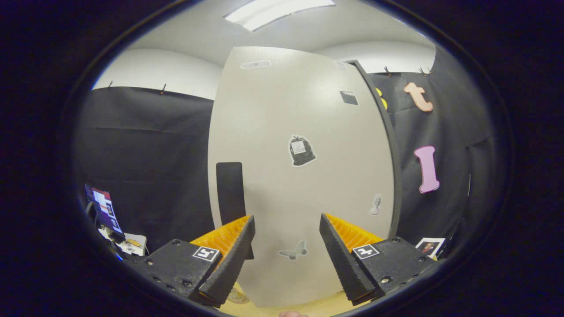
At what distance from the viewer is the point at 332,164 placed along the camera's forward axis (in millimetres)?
216

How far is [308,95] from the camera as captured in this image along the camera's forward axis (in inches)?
9.13

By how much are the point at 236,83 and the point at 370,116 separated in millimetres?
284

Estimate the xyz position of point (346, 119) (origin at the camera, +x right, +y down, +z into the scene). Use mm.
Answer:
(122, -92, 238)

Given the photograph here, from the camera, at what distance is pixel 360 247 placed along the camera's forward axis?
69 mm

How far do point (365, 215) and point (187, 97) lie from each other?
135.2 centimetres

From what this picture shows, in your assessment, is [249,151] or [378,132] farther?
[378,132]

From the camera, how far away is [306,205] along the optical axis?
0.648ft

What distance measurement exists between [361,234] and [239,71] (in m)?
0.341

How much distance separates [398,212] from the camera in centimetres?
21.6

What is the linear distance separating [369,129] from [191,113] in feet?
3.918

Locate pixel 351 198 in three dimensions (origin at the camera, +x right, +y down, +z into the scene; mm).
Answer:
(116, 70, 213)

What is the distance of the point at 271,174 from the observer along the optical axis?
197 millimetres

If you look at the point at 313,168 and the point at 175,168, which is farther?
the point at 175,168

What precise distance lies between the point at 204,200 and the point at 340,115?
1012 millimetres

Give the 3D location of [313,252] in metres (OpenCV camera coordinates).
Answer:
(0.050, 0.170, 0.185)

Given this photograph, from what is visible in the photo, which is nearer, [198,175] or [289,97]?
[289,97]

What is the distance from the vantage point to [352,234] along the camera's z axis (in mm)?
95

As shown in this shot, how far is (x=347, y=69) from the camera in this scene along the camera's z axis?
0.916 feet

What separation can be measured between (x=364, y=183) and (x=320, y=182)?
91 mm

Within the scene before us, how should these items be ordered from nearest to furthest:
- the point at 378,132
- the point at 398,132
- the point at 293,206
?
the point at 293,206
the point at 378,132
the point at 398,132

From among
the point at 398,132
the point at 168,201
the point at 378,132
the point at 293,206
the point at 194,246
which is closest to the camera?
the point at 194,246

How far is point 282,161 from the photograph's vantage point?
20.3 centimetres
